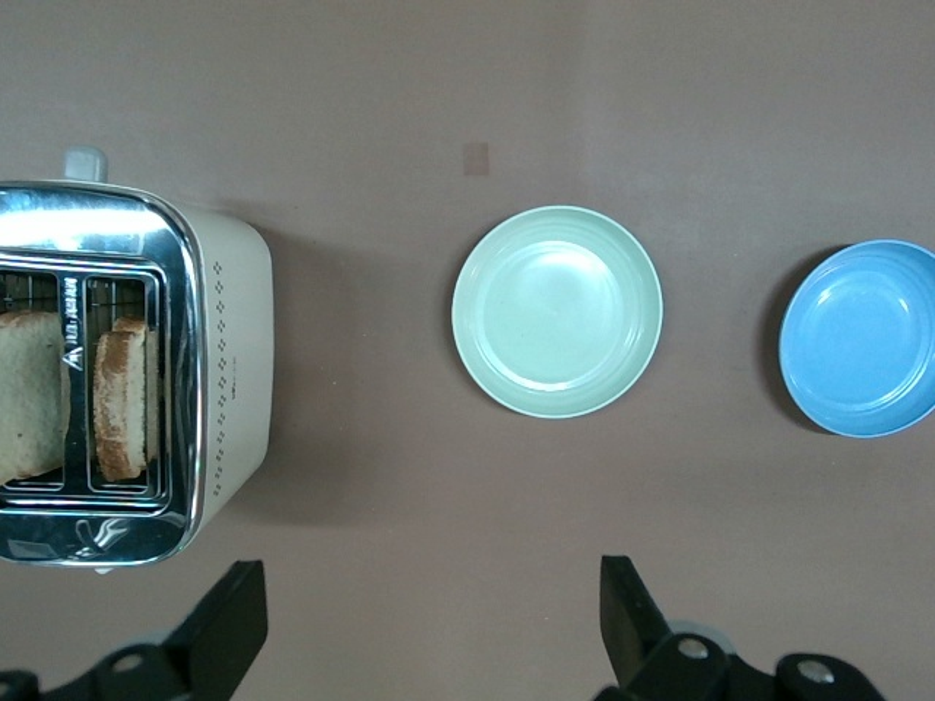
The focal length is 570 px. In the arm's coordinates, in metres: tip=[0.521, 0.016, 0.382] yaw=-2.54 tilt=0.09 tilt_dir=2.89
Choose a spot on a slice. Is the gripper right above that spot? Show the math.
Slice: at (34, 376)
Where the gripper would land: (437, 359)
Gap right in the picture ≈ -0.254 m
Gap up in the picture ≈ 0.026 m, ignoring height (the point only appears below the landing spot because of the viewpoint)
Picture right, in the arm's axes = (cos(yaw), sin(yaw)) = (cos(-2.54), sin(-2.54)) = (-0.824, -0.566)
Picture up, in the arm's axes = (-sin(yaw), cos(yaw)) = (0.566, -0.824)
Move = gap right × picture right + gap up × picture up = -0.254 × (-0.824, -0.566) + 0.026 × (0.566, -0.824) = (0.224, 0.122) m
Goal = tip + move = (0.521, 0.016) + (0.224, 0.122) = (0.745, 0.138) m
Distance to move = √(0.224² + 0.122²) = 0.255 m
Lined up (within 0.02 m)? 0.255 ≥ 0.02, so no
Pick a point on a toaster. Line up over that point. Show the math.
Toaster: at (95, 254)
Where the gripper would land: (437, 359)
Gap right in the picture ≈ -0.205 m
Gap up in the picture ≈ 0.101 m
Picture right, in the arm's axes = (cos(yaw), sin(yaw)) = (cos(-2.54), sin(-2.54)) = (-0.824, -0.566)
Picture up, in the arm's axes = (-sin(yaw), cos(yaw)) = (0.566, -0.824)
Move = gap right × picture right + gap up × picture up = -0.205 × (-0.824, -0.566) + 0.101 × (0.566, -0.824) = (0.226, 0.033) m
Goal = tip + move = (0.521, 0.016) + (0.226, 0.033) = (0.747, 0.049) m
Distance to move = √(0.226² + 0.033²) = 0.228 m
Lined up before moving (within 0.02 m)? 0.228 ≥ 0.02, so no
